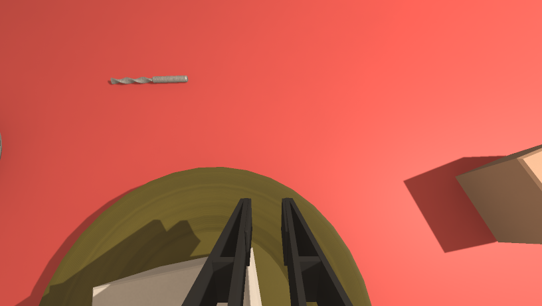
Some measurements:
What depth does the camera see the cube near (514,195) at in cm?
12.4cm

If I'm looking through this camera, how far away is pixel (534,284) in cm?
13.6cm

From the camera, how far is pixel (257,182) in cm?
13.7cm

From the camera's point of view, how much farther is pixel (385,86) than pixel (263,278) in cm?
4.6cm

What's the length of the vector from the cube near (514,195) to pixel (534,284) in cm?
5.9cm

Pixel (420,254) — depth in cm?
14.1cm

